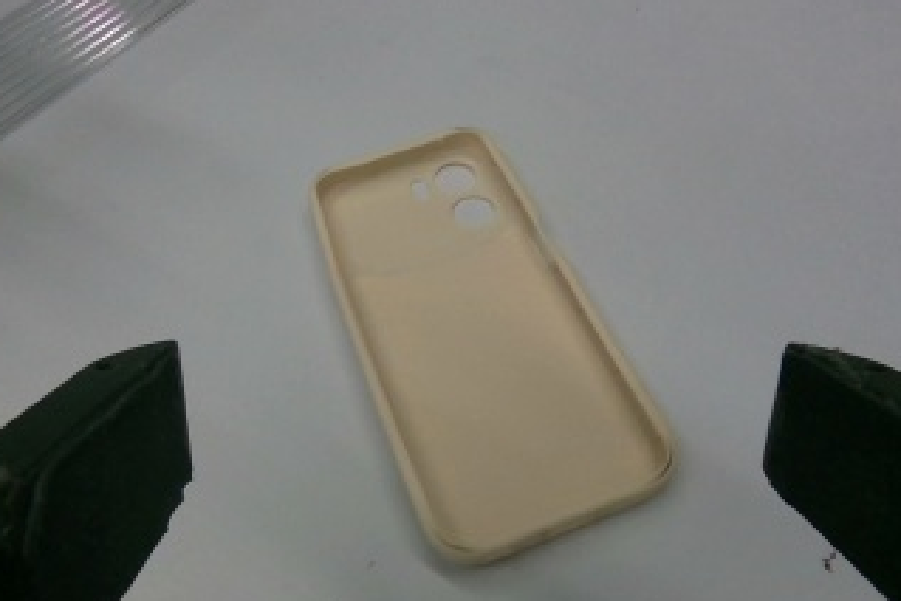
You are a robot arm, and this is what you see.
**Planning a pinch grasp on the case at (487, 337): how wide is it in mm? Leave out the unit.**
84

